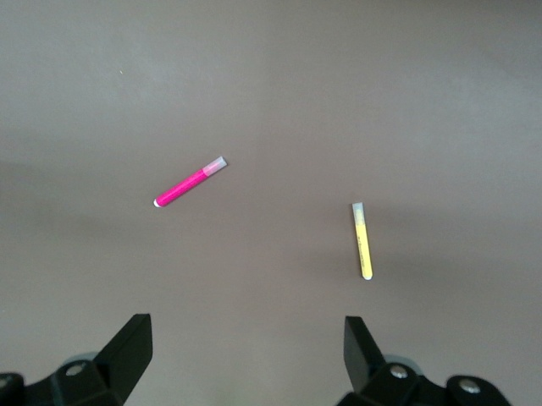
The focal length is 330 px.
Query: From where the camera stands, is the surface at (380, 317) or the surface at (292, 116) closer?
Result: The surface at (292, 116), I think.
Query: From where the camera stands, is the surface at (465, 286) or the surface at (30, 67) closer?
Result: The surface at (30, 67), I think.
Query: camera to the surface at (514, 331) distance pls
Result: The depth is 0.578m.
